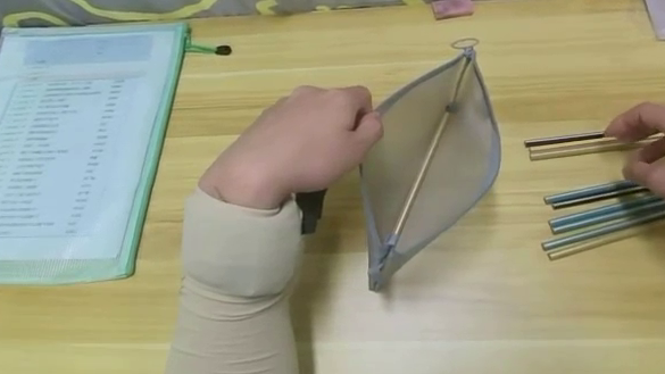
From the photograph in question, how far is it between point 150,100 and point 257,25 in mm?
158

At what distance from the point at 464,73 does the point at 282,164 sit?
229 mm

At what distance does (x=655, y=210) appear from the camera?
0.451 meters

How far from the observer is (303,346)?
0.463 m

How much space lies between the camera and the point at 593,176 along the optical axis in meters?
0.478

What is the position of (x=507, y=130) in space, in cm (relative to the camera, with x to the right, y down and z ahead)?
(17.2, -6.1, 50.5)

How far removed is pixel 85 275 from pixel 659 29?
25.10 inches

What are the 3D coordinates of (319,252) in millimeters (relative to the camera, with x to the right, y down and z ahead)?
(-11, 66, 497)

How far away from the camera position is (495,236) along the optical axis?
472 millimetres

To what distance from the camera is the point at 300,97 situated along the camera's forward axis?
371 millimetres

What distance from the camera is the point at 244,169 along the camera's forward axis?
12.79 inches

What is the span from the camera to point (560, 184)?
1.574 ft

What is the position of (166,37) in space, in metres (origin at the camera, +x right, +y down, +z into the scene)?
(-0.195, -0.195, 0.616)

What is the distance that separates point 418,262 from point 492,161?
129 millimetres

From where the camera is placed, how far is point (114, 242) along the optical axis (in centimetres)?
52.0

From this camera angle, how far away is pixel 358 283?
0.475m

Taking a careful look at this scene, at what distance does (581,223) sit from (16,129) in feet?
1.939
